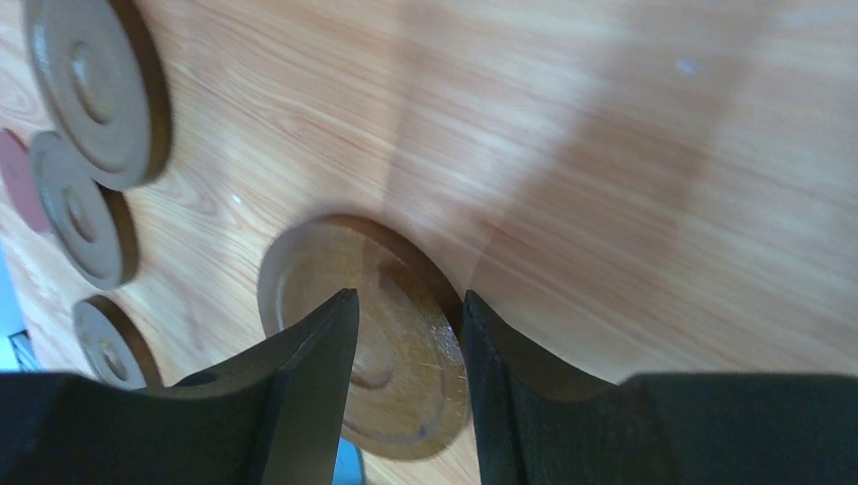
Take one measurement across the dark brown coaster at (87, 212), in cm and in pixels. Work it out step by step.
Actual size ≈ 10.3 cm
Edges: (50, 133), (121, 283)
Size in pixels = √((121 - 50)² + (283 - 133)²) = 166 px
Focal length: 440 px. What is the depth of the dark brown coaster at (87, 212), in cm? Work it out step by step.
Depth = focal length · actual size / size in pixels = 440 · 10.3 / 166 = 27.3 cm
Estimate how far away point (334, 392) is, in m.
0.107
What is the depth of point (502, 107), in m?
0.123
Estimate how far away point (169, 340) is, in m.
0.301
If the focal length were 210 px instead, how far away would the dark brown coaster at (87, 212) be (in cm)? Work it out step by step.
Depth = focal length · actual size / size in pixels = 210 · 10.3 / 166 = 13.0 cm
